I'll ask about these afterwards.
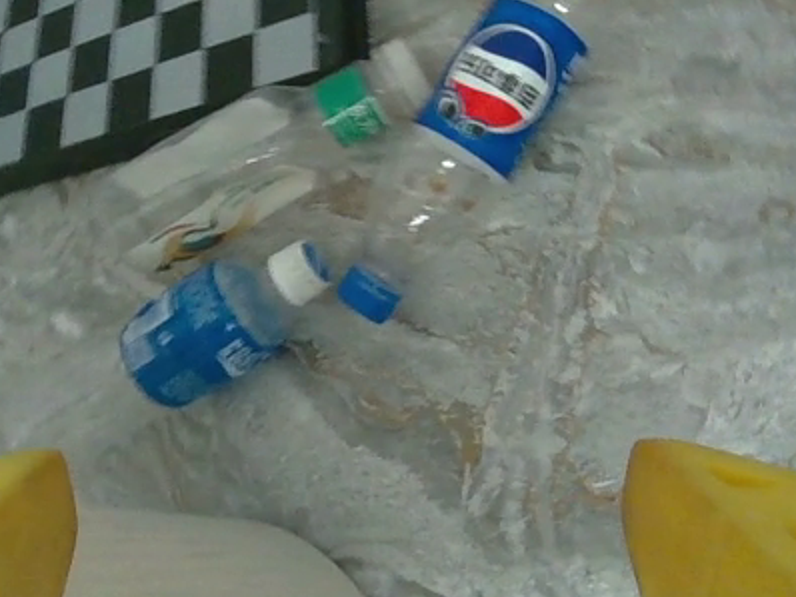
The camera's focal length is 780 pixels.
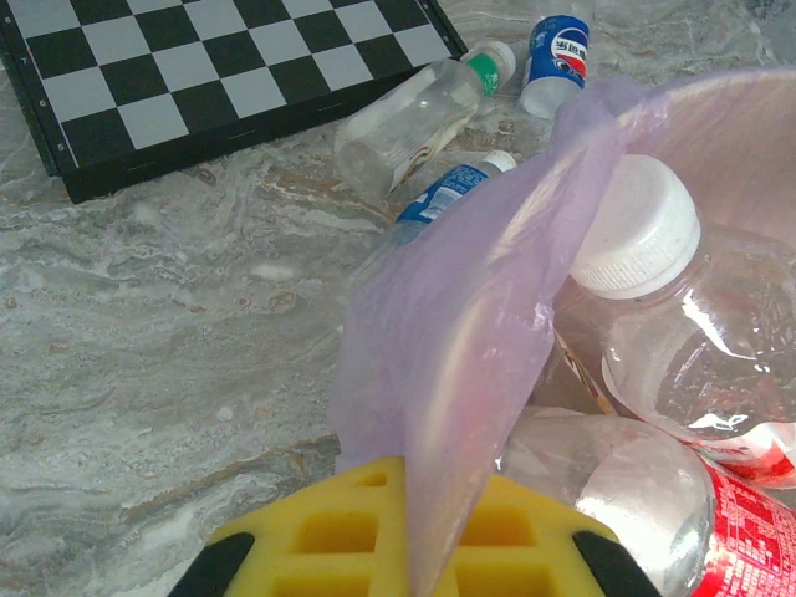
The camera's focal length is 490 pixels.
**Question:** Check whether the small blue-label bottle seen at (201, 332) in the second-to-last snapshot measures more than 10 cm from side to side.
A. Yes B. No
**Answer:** B. No

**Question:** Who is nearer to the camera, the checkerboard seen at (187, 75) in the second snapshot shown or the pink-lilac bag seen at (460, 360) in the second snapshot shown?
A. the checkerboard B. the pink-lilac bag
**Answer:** B. the pink-lilac bag

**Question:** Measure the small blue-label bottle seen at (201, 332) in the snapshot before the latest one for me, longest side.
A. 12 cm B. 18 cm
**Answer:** A. 12 cm

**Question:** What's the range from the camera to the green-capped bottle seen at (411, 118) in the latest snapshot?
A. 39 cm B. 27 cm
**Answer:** A. 39 cm

